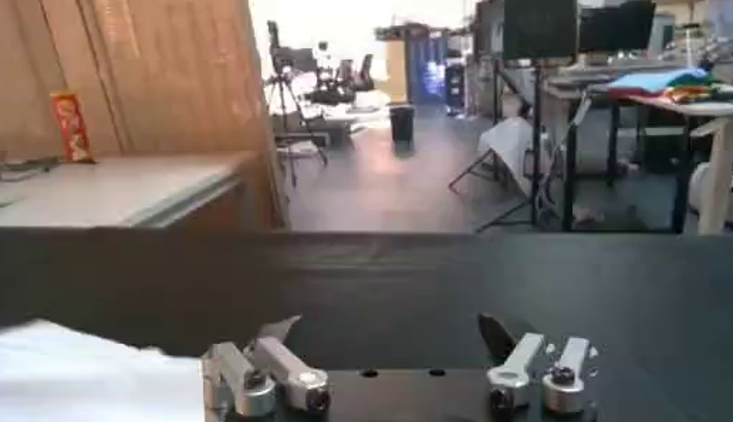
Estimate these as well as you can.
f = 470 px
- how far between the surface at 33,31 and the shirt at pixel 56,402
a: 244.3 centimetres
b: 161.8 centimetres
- b
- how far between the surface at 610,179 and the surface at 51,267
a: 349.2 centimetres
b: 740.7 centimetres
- a
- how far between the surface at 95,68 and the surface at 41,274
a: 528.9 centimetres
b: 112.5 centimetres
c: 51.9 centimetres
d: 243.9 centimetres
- b
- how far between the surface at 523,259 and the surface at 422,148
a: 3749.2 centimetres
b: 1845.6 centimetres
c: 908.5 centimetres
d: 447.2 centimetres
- d
